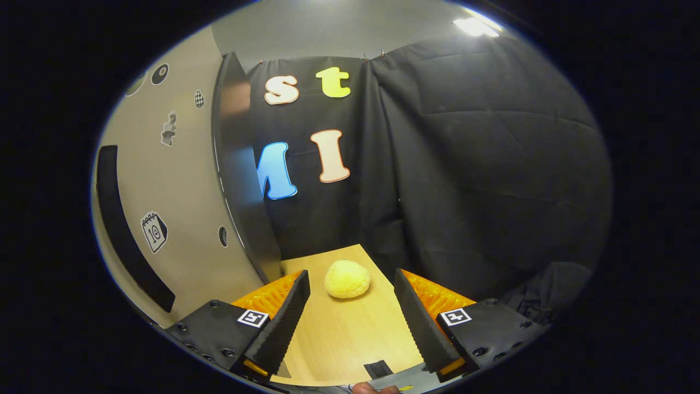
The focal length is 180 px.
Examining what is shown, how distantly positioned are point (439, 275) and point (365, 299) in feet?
1.548

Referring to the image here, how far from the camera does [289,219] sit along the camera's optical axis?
0.858 m

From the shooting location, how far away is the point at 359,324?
39.8 centimetres

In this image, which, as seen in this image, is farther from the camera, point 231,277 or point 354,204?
point 354,204

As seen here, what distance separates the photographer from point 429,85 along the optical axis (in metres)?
0.598

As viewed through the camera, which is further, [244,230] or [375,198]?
[375,198]

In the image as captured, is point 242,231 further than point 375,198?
No

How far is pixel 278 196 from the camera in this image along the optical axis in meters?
0.809

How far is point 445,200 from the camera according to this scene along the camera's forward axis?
70.0 centimetres

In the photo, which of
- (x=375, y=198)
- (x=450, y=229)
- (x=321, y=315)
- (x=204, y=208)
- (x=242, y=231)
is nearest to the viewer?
(x=204, y=208)

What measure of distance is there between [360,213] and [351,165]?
31.8 cm

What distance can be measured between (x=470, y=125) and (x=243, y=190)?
0.844 metres

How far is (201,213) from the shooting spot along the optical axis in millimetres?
205

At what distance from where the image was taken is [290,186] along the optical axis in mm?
826

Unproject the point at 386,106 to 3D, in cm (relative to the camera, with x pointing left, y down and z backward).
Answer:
(-21.1, -61.7, -86.0)

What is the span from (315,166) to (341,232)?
445 mm

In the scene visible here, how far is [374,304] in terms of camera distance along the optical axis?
0.484 m

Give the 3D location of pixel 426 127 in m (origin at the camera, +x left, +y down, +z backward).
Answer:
(-0.356, -0.388, -0.694)

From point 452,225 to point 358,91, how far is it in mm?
1019

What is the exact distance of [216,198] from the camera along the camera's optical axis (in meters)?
0.269

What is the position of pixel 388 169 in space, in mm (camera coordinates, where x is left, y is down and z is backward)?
(-209, -195, -929)

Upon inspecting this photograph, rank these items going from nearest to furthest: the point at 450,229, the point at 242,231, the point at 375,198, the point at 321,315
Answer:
the point at 242,231, the point at 321,315, the point at 450,229, the point at 375,198
